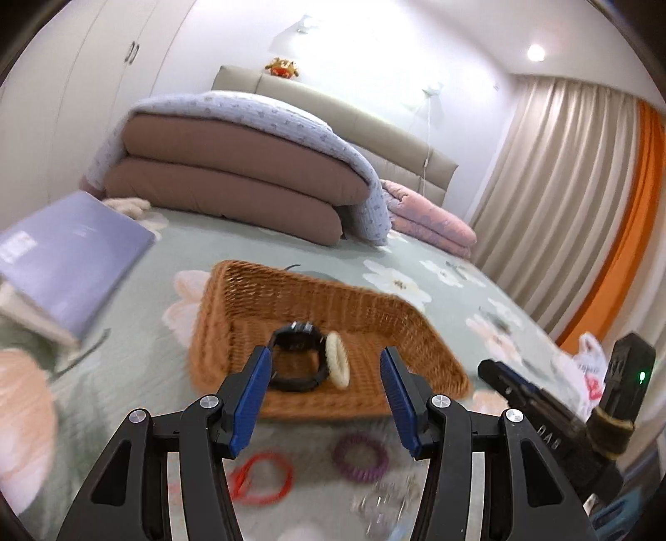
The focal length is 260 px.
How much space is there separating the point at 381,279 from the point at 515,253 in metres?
1.627

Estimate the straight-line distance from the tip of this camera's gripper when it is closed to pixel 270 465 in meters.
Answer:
0.125

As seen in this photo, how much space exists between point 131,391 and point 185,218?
1.392 ft

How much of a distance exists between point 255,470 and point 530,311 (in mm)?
1932

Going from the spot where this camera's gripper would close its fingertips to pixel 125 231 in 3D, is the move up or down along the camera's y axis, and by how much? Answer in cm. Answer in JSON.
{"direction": "up", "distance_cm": 11.8}

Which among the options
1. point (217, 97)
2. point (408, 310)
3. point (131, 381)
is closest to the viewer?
point (131, 381)

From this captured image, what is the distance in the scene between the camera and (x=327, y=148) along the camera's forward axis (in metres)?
0.551

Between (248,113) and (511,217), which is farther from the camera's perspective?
(511,217)

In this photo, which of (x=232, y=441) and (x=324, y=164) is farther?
(x=324, y=164)

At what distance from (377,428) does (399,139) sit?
182.2 centimetres

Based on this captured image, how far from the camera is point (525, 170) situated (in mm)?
1469

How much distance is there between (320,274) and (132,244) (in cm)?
34.3

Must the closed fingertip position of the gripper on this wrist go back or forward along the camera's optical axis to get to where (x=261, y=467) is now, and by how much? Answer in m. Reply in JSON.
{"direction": "forward", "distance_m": 0.031}

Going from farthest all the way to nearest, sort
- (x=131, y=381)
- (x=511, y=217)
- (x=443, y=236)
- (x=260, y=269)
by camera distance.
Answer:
1. (x=511, y=217)
2. (x=443, y=236)
3. (x=260, y=269)
4. (x=131, y=381)

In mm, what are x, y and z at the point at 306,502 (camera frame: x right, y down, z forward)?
(-17, 170, 146)

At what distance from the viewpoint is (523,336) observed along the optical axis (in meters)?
0.702

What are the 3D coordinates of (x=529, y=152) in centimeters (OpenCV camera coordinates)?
(165.5, -108.8, 140.8)

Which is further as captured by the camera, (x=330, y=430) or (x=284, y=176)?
(x=284, y=176)

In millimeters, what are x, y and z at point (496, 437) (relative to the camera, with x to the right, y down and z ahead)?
(56, 51, 60)

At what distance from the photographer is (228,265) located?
0.275m

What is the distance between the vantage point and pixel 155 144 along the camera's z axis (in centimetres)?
40.1

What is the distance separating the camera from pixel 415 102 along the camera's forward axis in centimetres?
155.8

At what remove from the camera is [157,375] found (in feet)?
0.621

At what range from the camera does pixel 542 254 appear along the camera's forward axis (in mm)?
1347

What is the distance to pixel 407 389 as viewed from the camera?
86 mm

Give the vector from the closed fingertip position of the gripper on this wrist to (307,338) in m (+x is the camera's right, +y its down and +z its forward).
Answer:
(-0.019, 0.017, 0.112)

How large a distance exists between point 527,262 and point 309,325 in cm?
193.3
